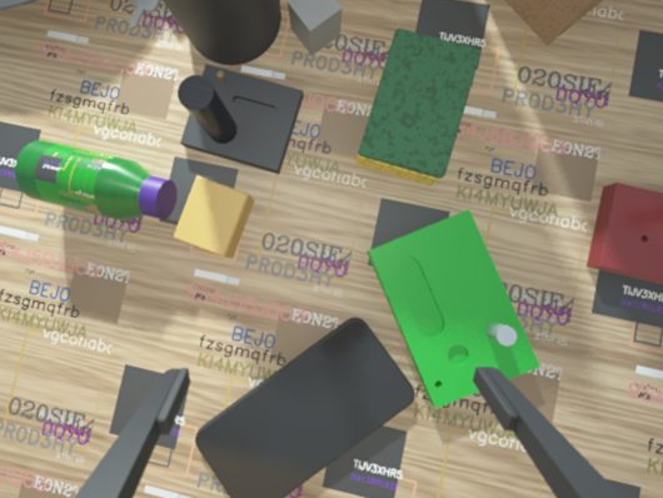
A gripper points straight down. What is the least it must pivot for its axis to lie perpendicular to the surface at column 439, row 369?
0 degrees.
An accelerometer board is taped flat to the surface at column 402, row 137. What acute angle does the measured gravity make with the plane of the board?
90 degrees.
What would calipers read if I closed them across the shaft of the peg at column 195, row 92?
0.02 m.
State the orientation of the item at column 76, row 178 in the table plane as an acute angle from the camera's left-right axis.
13 degrees.
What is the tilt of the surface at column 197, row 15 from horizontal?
89 degrees.
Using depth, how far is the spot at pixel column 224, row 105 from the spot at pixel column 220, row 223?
0.08 m.
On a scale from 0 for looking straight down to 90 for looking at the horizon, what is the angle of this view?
3 degrees.
